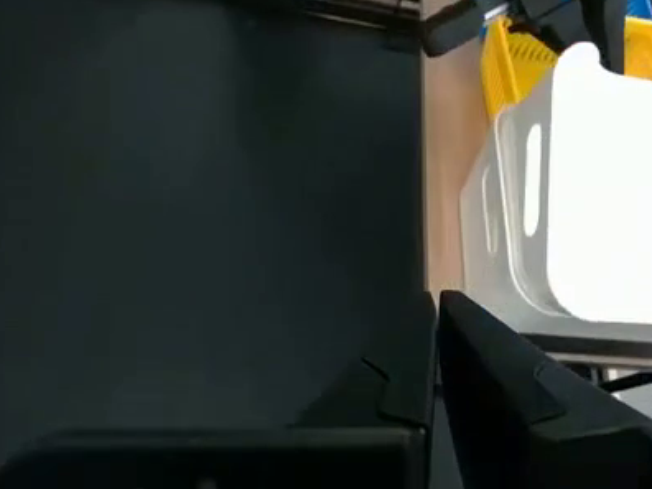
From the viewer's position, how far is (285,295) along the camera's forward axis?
49.1 cm

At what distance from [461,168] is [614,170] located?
14.0 centimetres

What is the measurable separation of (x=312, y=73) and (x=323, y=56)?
0.095 feet

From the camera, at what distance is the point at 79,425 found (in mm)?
431

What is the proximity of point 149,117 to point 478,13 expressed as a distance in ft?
1.19

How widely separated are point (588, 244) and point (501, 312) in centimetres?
6.8

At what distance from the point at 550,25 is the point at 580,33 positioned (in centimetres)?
2.1

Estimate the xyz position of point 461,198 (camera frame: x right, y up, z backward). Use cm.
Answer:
(9.8, 3.3, -37.6)

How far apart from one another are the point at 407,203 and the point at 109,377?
307mm

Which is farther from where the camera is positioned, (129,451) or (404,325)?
(404,325)

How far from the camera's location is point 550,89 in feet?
0.86

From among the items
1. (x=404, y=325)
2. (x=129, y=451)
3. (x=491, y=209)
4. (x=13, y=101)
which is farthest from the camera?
(x=13, y=101)

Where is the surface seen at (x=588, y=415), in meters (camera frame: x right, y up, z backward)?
(0.030, -0.020, -0.058)

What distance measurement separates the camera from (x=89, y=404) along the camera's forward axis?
438 millimetres

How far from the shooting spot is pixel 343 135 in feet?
1.86

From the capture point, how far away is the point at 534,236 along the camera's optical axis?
263 millimetres

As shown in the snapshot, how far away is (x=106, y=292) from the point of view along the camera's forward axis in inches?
18.65

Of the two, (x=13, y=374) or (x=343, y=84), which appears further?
(x=343, y=84)

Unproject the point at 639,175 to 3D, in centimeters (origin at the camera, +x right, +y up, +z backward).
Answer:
(16.8, 3.7, -26.8)

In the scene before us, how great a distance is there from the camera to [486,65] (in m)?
0.41

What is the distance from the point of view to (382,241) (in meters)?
0.53

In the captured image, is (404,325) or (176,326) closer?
(404,325)

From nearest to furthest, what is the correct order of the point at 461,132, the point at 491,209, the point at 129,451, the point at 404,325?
the point at 129,451, the point at 404,325, the point at 491,209, the point at 461,132
